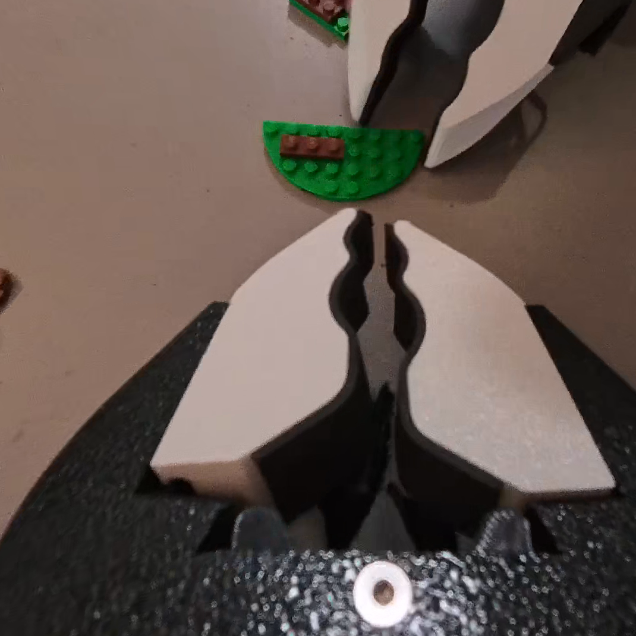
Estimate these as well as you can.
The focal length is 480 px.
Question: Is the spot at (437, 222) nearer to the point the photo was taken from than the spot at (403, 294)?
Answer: no

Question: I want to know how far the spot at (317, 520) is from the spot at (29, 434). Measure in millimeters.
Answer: 92 mm

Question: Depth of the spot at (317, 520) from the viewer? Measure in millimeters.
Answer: 156 mm

